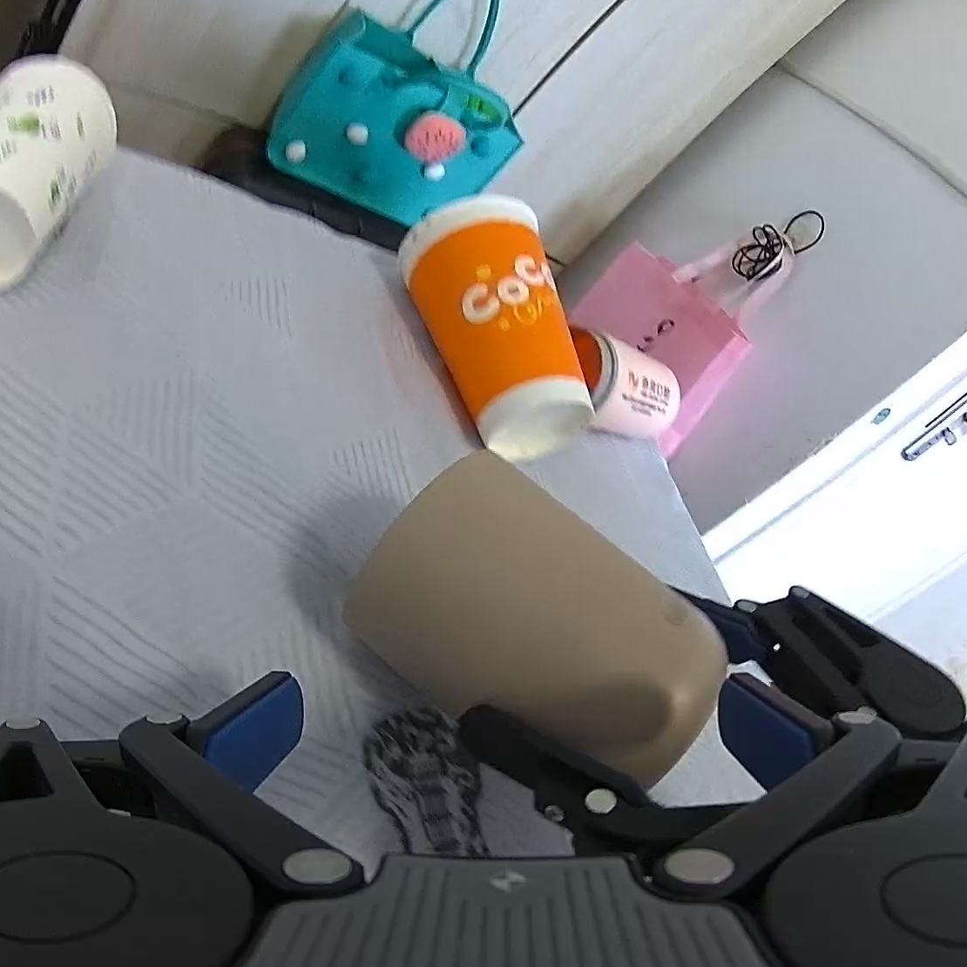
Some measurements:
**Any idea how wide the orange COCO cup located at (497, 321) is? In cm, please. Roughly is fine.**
7 centimeters

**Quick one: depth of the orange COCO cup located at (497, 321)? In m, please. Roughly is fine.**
0.32 meters

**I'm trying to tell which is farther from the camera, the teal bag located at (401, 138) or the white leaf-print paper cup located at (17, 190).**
The teal bag

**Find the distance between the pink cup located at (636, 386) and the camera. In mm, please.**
411 millimeters

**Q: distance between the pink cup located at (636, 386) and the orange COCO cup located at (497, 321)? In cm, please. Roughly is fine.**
13 centimeters

